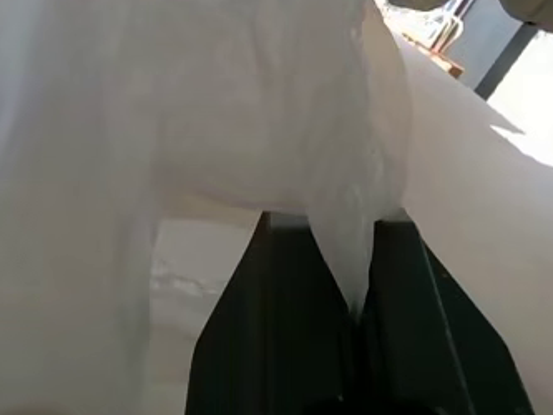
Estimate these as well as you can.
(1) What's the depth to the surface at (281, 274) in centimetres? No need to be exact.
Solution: 7 cm
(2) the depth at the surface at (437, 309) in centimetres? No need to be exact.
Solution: 7 cm
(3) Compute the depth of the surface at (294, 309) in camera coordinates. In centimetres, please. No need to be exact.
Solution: 7 cm
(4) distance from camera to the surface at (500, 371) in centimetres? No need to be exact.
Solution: 6 cm
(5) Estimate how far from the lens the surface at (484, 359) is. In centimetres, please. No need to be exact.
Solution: 6 cm
